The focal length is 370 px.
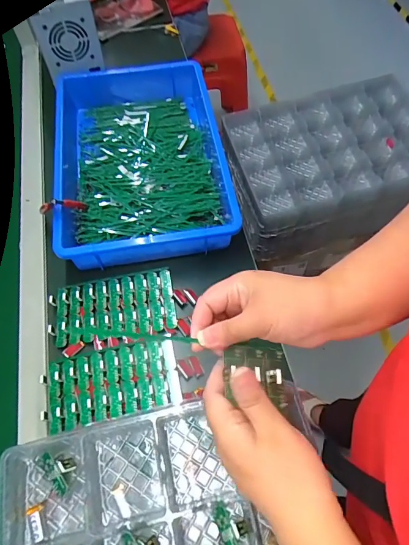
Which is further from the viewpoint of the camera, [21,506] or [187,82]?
[187,82]

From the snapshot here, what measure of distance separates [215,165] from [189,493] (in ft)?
1.785

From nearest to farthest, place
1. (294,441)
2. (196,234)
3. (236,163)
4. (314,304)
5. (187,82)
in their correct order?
(294,441) < (314,304) < (196,234) < (187,82) < (236,163)

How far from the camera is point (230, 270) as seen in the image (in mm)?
677

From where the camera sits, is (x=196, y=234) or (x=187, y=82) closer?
(x=196, y=234)

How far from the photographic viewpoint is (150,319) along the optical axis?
569mm

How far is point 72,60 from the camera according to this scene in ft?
2.512

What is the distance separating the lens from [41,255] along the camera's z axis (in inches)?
24.60

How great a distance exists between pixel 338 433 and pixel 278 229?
0.691 metres

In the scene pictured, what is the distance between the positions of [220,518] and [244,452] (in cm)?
16.5

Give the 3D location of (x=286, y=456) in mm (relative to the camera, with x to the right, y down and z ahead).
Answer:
(53, 119, 241)

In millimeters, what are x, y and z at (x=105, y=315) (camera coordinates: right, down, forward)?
(-154, 66, 577)

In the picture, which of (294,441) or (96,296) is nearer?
(294,441)

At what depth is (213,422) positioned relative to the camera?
0.898 feet

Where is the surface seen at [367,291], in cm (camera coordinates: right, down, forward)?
(12.4, 1.4, 28.4)

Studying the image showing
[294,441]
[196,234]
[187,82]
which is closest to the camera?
[294,441]

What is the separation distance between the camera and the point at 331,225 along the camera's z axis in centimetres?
85.8

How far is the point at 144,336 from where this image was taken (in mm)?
564

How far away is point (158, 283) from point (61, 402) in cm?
21.8

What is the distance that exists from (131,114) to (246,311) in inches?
24.92

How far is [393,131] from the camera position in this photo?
0.847 m

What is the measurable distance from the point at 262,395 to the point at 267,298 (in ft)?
0.253

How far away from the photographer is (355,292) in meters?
0.286
